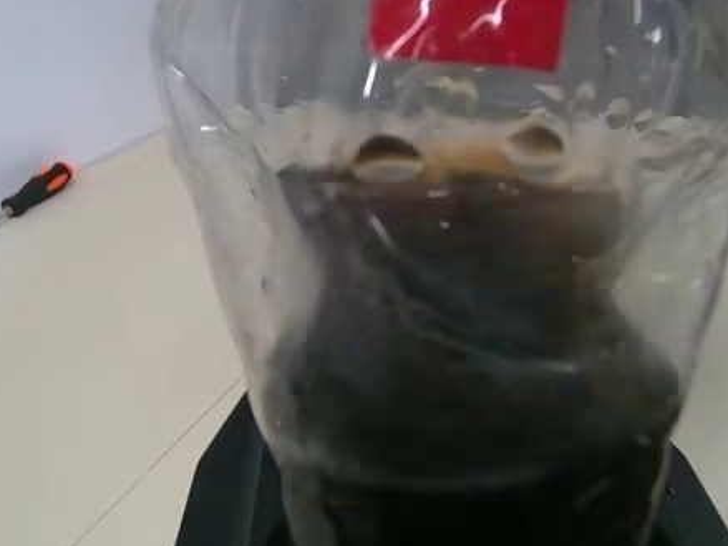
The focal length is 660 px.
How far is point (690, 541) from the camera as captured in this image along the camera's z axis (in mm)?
65

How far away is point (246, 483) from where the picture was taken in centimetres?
6.5

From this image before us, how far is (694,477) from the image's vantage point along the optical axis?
7.6 cm

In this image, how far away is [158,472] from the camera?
304mm

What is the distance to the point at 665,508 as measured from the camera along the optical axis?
67mm

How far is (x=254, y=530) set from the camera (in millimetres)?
61

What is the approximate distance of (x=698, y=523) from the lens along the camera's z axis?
0.068 meters

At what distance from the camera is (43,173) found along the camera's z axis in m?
0.651

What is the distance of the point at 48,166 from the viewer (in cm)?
65.9
